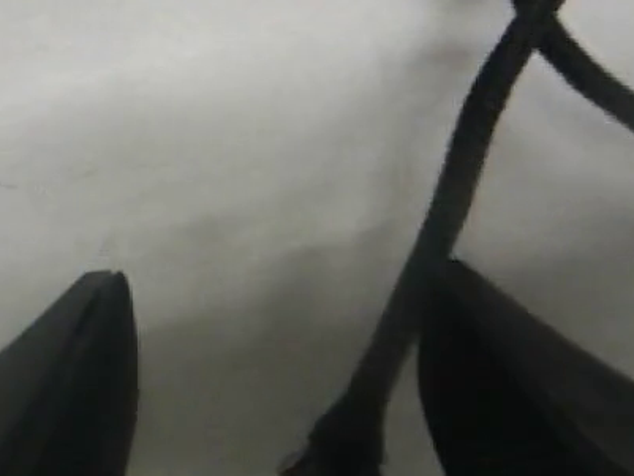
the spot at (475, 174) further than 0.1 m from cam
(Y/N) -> Y.
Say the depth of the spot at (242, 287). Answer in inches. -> 7 in or so.
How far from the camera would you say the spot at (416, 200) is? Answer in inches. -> Somewhere near 7 in.
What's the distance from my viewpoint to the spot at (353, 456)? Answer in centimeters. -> Roughly 18 cm.
